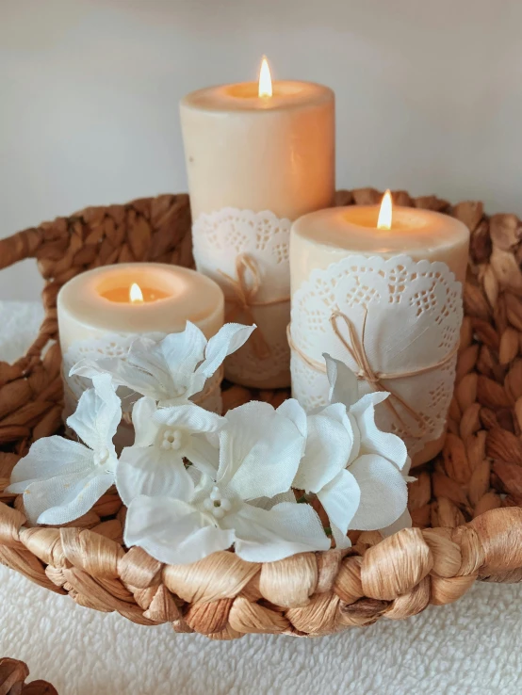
d_depth(the white lace doily wrapping at x=389, y=336, the white flower petal at x=172, y=530): 8.6cm
the natural twine string at x=367, y=369 depth estimate: 46.2cm
depth at the white artificial flower at x=236, y=496: 40.2cm
3D distance between the white artificial flower at x=236, y=496 and the white lace doily wrapping at x=389, y=336: 10.1cm
the spot at x=64, y=254 compared to the spot at x=453, y=471, nearer: The spot at x=453, y=471
nearer item, the spot at x=521, y=382 vs the spot at x=242, y=73: The spot at x=521, y=382
